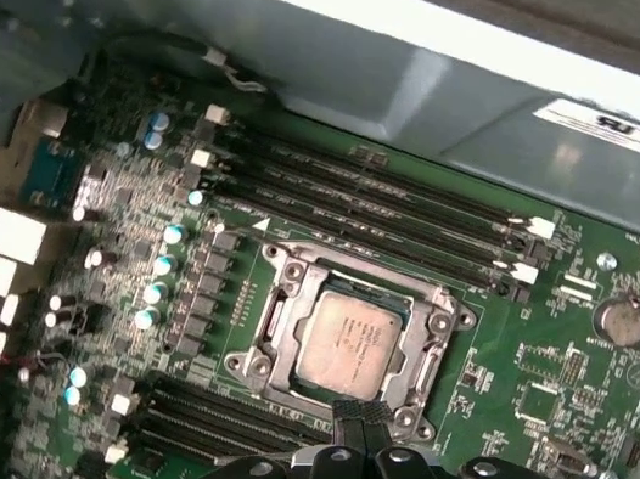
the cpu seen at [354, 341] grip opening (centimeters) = 4.0
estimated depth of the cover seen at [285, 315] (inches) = 8.5
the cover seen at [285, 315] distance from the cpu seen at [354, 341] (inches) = 1.3
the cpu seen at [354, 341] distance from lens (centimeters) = 21.5
